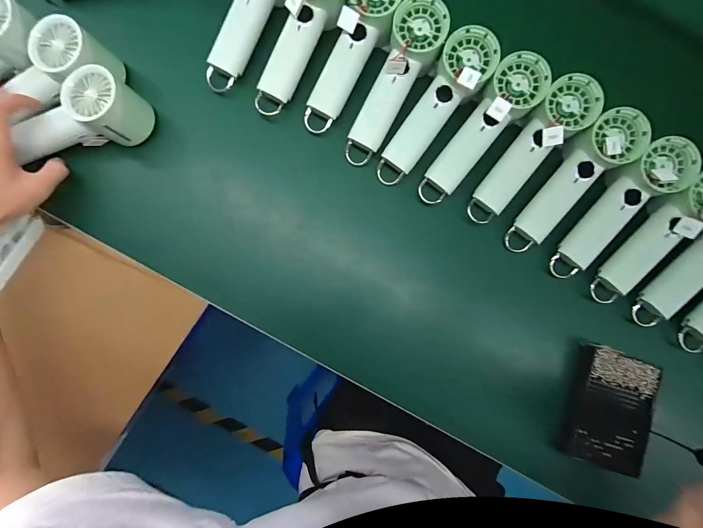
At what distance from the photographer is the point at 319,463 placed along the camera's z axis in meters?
0.487

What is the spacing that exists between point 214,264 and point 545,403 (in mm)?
511

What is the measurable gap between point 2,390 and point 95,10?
18.21 inches

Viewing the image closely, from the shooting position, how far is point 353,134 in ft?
1.298

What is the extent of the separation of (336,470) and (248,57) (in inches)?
23.01

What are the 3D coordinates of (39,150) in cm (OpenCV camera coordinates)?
(-35.5, -12.8, 36.0)

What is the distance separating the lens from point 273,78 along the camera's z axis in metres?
0.389

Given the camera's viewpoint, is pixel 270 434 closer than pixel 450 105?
No

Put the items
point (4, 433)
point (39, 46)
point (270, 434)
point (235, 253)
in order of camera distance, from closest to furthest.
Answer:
point (4, 433) → point (39, 46) → point (235, 253) → point (270, 434)

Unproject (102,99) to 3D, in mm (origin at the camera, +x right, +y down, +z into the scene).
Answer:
(-269, -177, 342)

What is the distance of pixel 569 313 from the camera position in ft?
1.345

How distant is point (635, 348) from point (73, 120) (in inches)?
28.49

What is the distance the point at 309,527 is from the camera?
283 mm

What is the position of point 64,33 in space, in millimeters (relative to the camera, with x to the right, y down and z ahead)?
(-311, -250, 343)

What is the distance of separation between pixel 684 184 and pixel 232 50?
55.8 centimetres

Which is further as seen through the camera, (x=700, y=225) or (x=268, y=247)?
(x=268, y=247)

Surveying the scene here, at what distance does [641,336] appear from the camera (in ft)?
1.306

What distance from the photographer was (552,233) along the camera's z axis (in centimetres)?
39.7

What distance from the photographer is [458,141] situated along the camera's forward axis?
0.390 meters

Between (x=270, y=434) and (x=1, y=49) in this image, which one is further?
(x=270, y=434)

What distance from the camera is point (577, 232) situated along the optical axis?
398 mm

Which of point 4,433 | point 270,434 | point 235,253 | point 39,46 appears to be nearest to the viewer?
point 4,433

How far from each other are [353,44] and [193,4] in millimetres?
232
